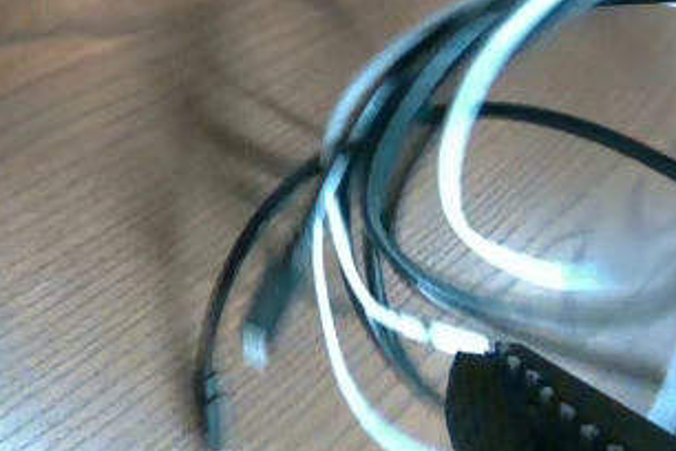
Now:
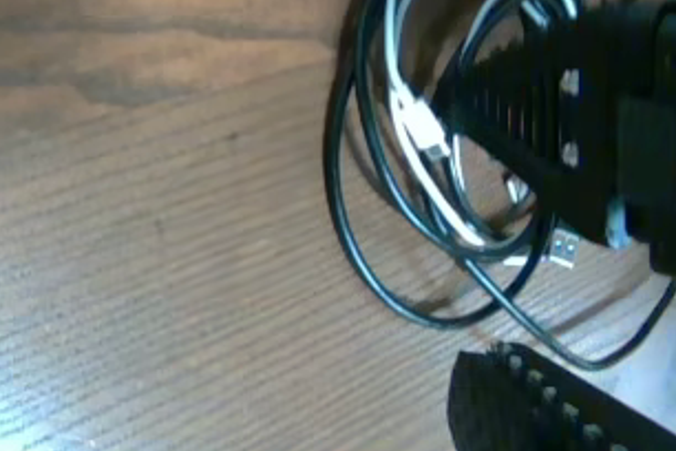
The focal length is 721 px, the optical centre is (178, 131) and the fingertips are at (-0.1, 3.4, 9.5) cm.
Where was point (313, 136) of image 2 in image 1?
[96, 146]
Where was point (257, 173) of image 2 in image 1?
[20, 207]
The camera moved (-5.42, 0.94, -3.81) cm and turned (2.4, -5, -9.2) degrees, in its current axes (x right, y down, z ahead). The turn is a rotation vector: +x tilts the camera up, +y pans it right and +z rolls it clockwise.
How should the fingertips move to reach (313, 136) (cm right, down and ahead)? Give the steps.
In image 1: (96, 146)
Lens distortion: small
With the camera's turn undone = (96, 146) rotated by (-2.4, 5, 9.2) degrees = (155, 168)
Shift in x = 155 - 313 = -158 px
Pixels from centre = 155 - 178 = -23 px
Depth = (focal length × move right - pixels from centre × move ahead) / shift = (721 × (-5.42) - (-23) × (-3.81)) / (-158) = (-3907.82 - 87.63) / (-158) = -3995.45 / (-158) = 25.3 cm
Right of the camera = (x - centre x) × depth / focal length = (313 - 178) × 25.3 / 721 = 4.7 cm
Down from the camera = (y - centre y) × depth / focal length = (136 - 131) × 25.3 / 721 = 0.2 cm
Offset = (right, down, depth) - fingertips = (4.7, 0.2, 25.3) - (-0.1, 3.4, 9.5) = (4.8, -3.2, 15.8) cm
Between the fingers? no
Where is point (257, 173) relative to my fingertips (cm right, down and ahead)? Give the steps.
In image 1: (20, 207)
Lens distortion: small
With the camera's turn undone = (20, 207) rotated by (-2.4, 5, 9.2) degrees = (72, 215)
Shift in x = 72 - 257 = -185 px
Pixels from centre = 72 - 178 = -106 px
Depth = (focal length × move right - pixels from centre × move ahead) / shift = (721 × (-5.42) - (-106) × (-3.81)) / (-185) = (-3907.82 - 403.86) / (-185) = -4311.68 / (-185) = 23.3 cm
Right of the camera = (x - centre x) × depth / focal length = (257 - 178) × 23.3 / 721 = 2.6 cm
Down from the camera = (y - centre y) × depth / focal length = (173 - 131) × 23.3 / 721 = 1.4 cm
Offset = (right, down, depth) - fingertips = (2.6, 1.4, 23.3) - (-0.1, 3.4, 9.5) = (2.7, -2.0, 13.8) cm
Between the fingers? no
